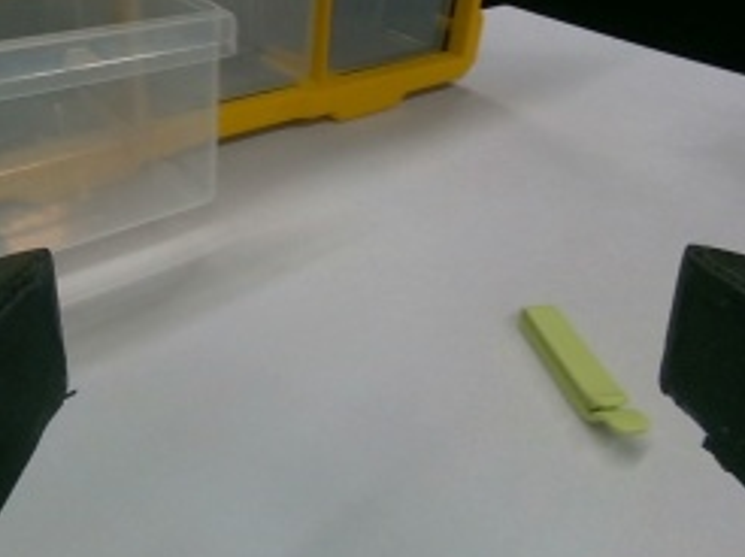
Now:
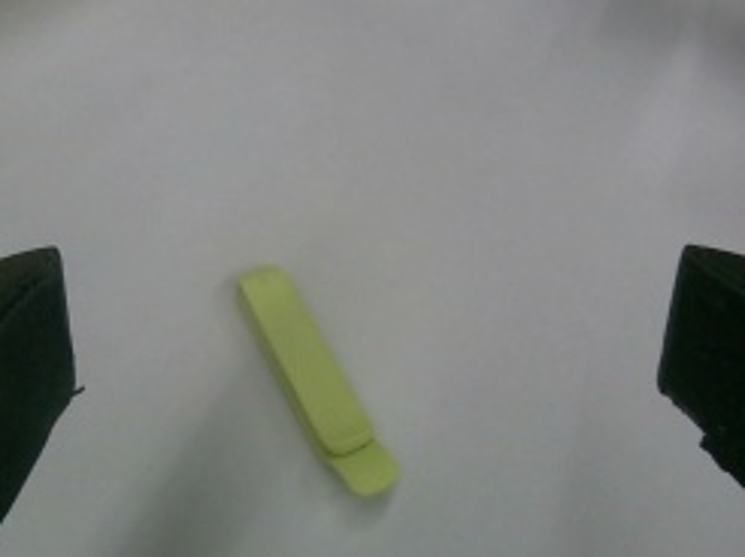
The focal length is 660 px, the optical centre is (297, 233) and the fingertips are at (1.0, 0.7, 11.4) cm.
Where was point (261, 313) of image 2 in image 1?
[542, 327]
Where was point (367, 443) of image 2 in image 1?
[623, 404]
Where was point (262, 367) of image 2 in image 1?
[540, 364]
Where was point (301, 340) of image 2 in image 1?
[572, 341]
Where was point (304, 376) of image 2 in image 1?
[575, 359]
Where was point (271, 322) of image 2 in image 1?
[549, 333]
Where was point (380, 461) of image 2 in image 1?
[633, 416]
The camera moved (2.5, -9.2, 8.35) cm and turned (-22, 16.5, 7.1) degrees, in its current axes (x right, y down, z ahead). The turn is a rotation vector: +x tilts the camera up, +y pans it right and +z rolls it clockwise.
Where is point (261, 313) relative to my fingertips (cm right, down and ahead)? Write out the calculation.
Same point in image 1: (542, 327)
Lens distortion: small
Without the rotation = (542, 327) rotated by (22, -16.5, -7.1) degrees = (337, 52)
Parallax in y = 52 − 313 = -261 px
Pixels from centre = 52 − 233 = -181 px
Depth = (focal length × move down − pixels from centre × move ahead) ÷ parallax = (660 × (-9.2) − (-181) × 8.35) ÷ (-261) = (-6072 − (-1511.35)) ÷ (-261) = -4560.65 ÷ (-261) = 17.5 cm
Right of the camera = (x − centre x) × depth ÷ focal length = (261 − 297) × 17.5 ÷ 660 = -1.0 cm
Down from the camera = (y − centre y) × depth ÷ focal length = (313 − 233) × 17.5 ÷ 660 = 2.1 cm
Offset = (right, down, depth) − fingertips = (-1.0, 2.1, 17.5) − (1.0, 0.7, 11.4) = (-2.0, 1.4, 6.1) cm
Would the fingertips close on that exact spot? no
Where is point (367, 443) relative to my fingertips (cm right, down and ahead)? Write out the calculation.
Same point in image 1: (623, 404)
Lens distortion: small
Without the rotation = (623, 404) rotated by (22, -16.5, -7.1) degrees = (408, 115)
Parallax in y = 115 − 443 = -328 px
Pixels from centre = 115 − 233 = -118 px
Depth = (focal length × move down − pixels from centre × move ahead) ÷ parallax = (660 × (-9.2) − (-118) × 8.35) ÷ (-328) = (-6072 − (-985.3)) ÷ (-328) = -5086.7 ÷ (-328) = 15.5 cm
Right of the camera = (x − centre x) × depth ÷ focal length = (367 − 297) × 15.5 ÷ 660 = 1.6 cm
Down from the camera = (y − centre y) × depth ÷ focal length = (443 − 233) × 15.5 ÷ 660 = 4.9 cm
Offset = (right, down, depth) − fingertips = (1.6, 4.9, 15.5) − (1.0, 0.7, 11.4) = (0.6, 4.2, 4.1) cm
Would the fingertips close on that exact spot? no
